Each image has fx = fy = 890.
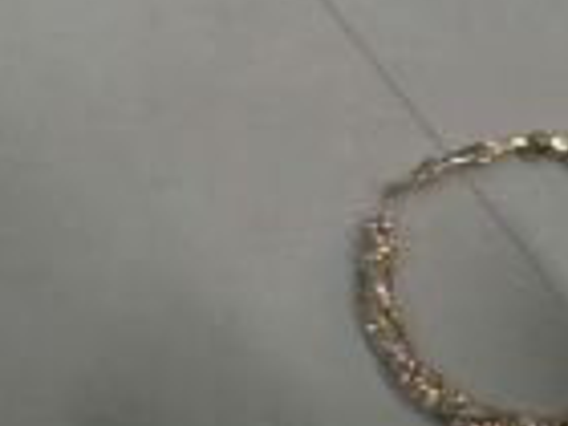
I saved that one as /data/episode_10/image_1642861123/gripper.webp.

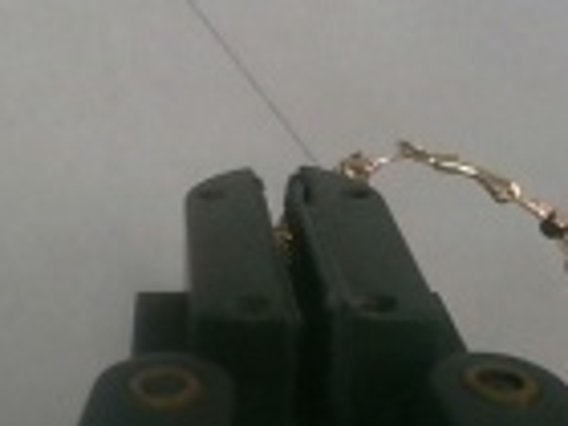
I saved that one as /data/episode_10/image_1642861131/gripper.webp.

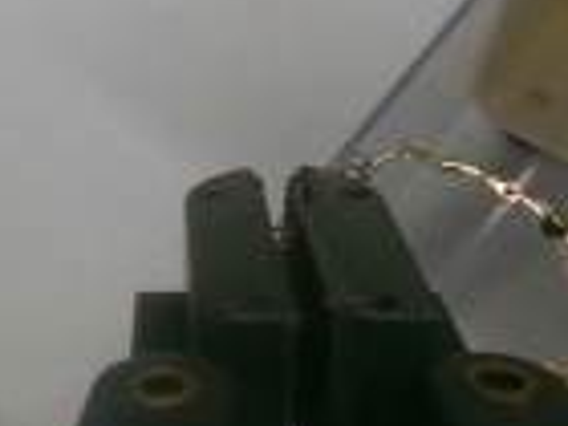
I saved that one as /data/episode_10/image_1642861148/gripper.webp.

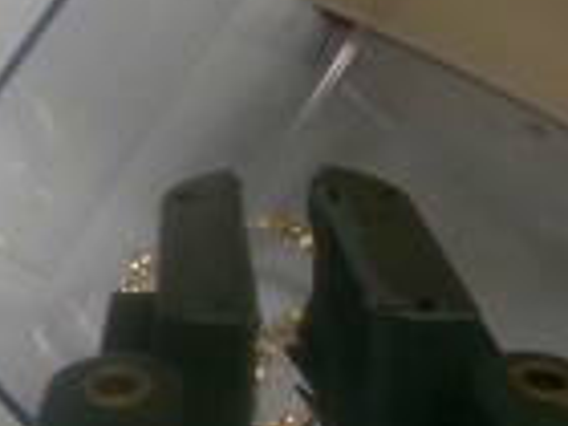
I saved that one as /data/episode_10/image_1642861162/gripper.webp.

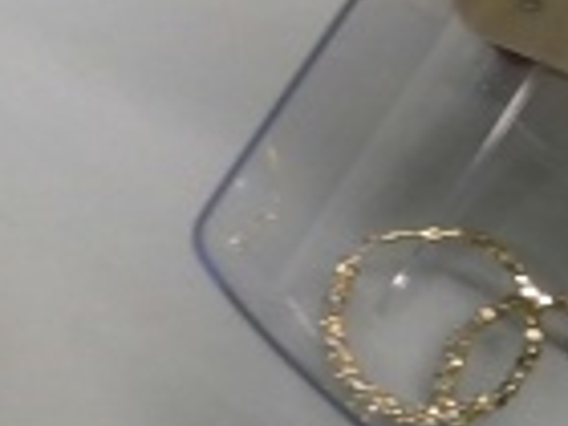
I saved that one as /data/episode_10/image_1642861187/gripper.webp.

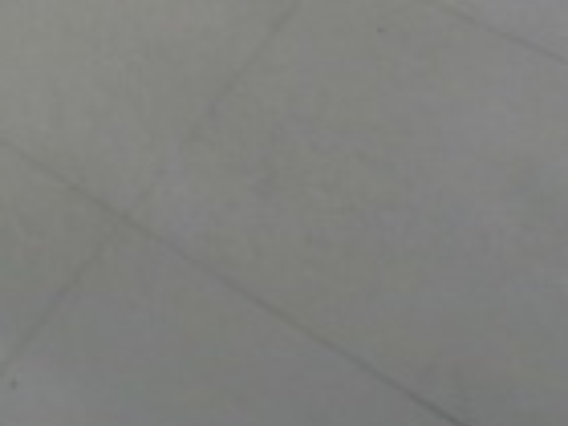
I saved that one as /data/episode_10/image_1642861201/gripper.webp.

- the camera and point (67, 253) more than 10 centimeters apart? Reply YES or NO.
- YES.
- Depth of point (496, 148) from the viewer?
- 21.2 centimeters.
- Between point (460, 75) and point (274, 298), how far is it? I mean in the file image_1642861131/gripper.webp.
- 9.6 centimeters.
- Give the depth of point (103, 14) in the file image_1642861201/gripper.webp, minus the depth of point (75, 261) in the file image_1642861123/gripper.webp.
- 10.7 centimeters.
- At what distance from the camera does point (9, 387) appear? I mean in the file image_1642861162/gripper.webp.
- 15.6 centimeters.
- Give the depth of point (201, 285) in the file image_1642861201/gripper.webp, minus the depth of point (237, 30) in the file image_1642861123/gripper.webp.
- 6.4 centimeters.
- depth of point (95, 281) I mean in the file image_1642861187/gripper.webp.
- 20.2 centimeters.
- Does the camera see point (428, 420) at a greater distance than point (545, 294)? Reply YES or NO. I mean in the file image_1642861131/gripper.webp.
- NO.
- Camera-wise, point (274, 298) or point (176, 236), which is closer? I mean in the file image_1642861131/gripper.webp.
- Point (274, 298).
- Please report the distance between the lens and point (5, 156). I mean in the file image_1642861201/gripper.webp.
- 21.3 centimeters.
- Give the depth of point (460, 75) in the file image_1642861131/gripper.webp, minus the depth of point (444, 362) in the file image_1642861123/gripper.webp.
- 4.6 centimeters.
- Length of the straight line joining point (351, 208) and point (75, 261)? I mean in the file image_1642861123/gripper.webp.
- 4.0 centimeters.
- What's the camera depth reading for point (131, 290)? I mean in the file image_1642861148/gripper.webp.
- 22.6 centimeters.
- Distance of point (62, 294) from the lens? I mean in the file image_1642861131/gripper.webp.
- 15.3 centimeters.
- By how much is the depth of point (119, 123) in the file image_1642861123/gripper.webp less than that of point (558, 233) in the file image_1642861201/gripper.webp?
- 7.3 centimeters.
